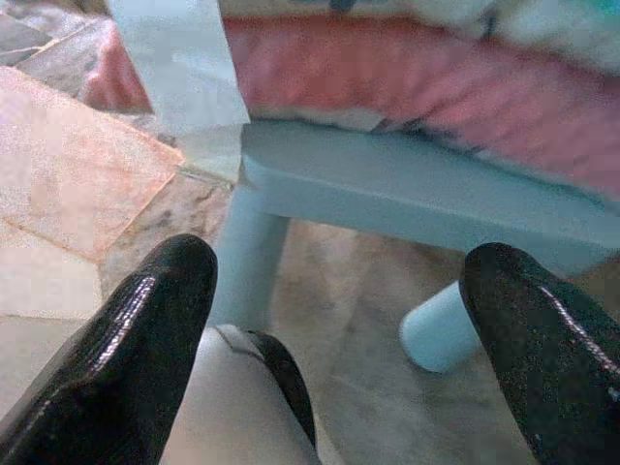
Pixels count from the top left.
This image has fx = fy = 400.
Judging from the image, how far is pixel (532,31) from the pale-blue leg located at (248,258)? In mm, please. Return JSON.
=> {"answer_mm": 234}
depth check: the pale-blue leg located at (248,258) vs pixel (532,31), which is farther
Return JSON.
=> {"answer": "pale-blue leg located at (248,258)"}
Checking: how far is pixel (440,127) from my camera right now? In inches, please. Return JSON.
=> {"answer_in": 9}
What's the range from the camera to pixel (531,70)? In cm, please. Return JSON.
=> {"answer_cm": 19}
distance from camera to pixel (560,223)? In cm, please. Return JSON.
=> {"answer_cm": 27}
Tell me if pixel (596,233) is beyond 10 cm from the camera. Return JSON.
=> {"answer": true}
